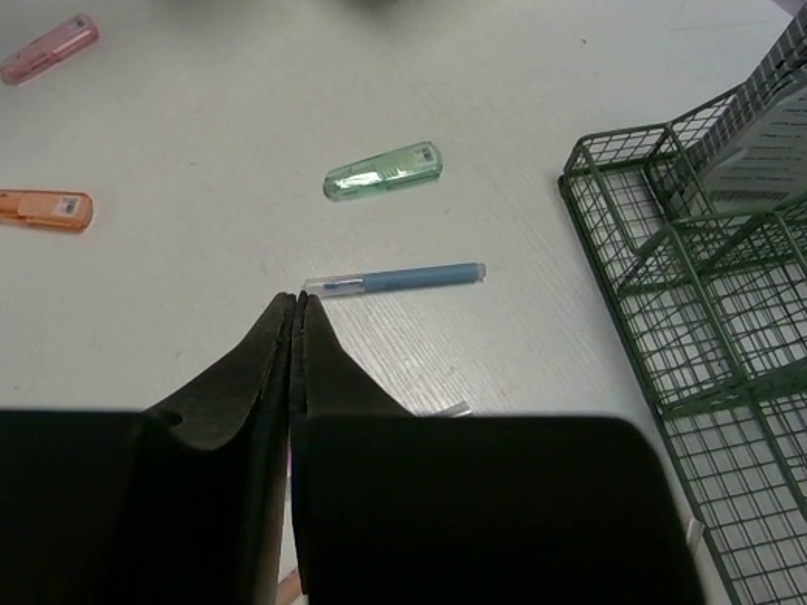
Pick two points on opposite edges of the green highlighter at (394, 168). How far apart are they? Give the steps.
Real size: about 8.8 cm
Opposite edges: (323, 186), (442, 157)
Apparent size = sqrt((442 - 323)^2 + (186 - 157)^2) = 122 px
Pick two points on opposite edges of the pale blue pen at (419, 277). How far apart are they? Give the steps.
Real size: about 12.1 cm
Opposite edges: (303, 289), (485, 271)
Apparent size = sqrt((485 - 303)^2 + (289 - 271)^2) = 183 px
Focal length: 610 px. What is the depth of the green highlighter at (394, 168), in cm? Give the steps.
Depth = focal length * real size / apparent size = 610 * 8.8 / 122 = 44.0 cm
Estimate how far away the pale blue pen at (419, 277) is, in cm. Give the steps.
Depth = focal length * real size / apparent size = 610 * 12.1 / 183 = 40.3 cm
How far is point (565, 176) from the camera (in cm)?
43.0
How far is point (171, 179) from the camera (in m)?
0.446
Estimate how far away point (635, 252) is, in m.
0.354
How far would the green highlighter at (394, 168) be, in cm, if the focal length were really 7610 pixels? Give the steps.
Depth = focal length * real size / apparent size = 7610 * 8.8 / 122 = 548.9 cm
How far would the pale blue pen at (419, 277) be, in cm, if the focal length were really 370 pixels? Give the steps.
Depth = focal length * real size / apparent size = 370 * 12.1 / 183 = 24.5 cm
